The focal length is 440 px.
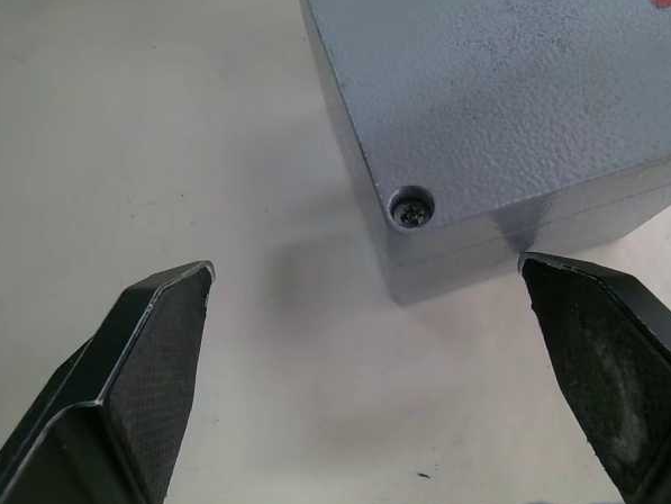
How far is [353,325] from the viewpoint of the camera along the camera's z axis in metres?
0.14

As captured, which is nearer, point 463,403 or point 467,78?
point 467,78

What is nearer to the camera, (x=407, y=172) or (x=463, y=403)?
(x=407, y=172)

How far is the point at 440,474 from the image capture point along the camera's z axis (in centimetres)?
12.2

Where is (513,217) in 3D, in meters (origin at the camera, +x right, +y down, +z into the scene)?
(0.035, -0.007, 0.085)

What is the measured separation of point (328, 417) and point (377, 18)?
4.28 inches

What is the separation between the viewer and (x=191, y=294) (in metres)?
0.09

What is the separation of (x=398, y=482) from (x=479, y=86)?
10.6 centimetres

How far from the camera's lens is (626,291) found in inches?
2.76

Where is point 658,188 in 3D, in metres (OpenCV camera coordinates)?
(0.071, -0.014, 0.095)

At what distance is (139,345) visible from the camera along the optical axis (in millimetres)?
66

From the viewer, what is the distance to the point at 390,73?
8.7 cm

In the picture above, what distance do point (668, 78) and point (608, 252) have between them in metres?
0.07

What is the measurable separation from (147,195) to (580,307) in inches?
6.02

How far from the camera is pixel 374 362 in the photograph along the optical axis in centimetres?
13.6

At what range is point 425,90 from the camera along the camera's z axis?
85mm

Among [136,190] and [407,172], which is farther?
[136,190]

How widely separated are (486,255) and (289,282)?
0.219 ft

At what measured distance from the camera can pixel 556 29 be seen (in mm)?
86

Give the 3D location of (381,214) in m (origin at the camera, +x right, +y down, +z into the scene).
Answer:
(0.008, -0.007, 0.079)
